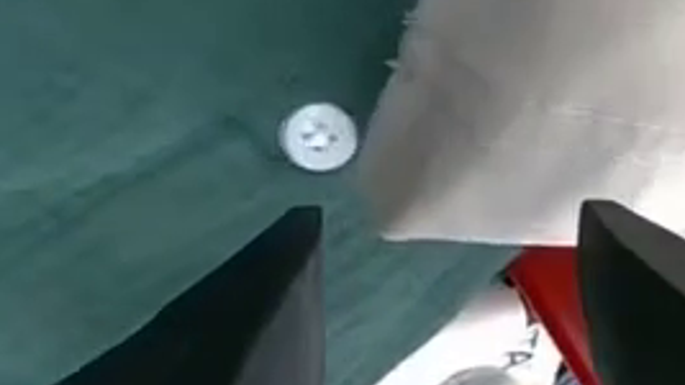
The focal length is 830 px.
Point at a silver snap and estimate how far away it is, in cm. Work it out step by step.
Location: (314, 134)
Edge pixels: (278, 138), (357, 138)
Span in the image = 357 − 278 = 79 px
True span ≈ 1.4 cm
Depth = focal length × true span ÷ span in the image = 830 × 1.4 ÷ 79 = 14.7 cm
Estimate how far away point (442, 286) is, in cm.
17.9
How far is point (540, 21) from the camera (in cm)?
13.6
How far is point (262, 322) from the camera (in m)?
0.07
